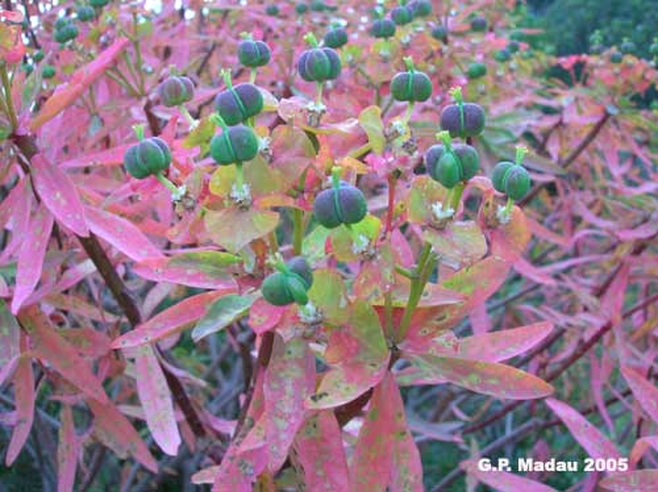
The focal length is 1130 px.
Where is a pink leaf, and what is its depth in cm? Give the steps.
Pixel: (474, 376)
Opposite edges: (402, 371), (552, 388)
Size in pixels = sqrt((552 - 402)^2 + (388 - 371)^2) = 151 px
Physical size ≈ 1.9 cm
Distance = focal length * physical size / size in pixels = 1130 * 1.9 / 151 = 14.2 cm
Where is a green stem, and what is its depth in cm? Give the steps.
Pixel: (417, 288)
Opposite edges: (399, 341), (430, 245)
Size in pixels = sqrt((430 - 399)^2 + (341 - 245)^2) = 101 px
Physical size ≈ 1.2 cm
Distance = focal length * physical size / size in pixels = 1130 * 1.2 / 101 = 13.4 cm
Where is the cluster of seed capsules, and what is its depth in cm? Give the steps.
Pixel: (341, 191)
Opposite edges: (140, 136), (519, 159)
Size in pixels = sqrt((519 - 140)^2 + (159 - 136)^2) = 380 px
Physical size ≈ 4.6 cm
Distance = focal length * physical size / size in pixels = 1130 * 4.6 / 380 = 13.7 cm
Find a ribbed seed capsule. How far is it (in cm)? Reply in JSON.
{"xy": [148, 158], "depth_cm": 13.8}
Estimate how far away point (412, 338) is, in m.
0.14
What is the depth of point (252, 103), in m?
0.14
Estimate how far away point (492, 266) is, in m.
0.15
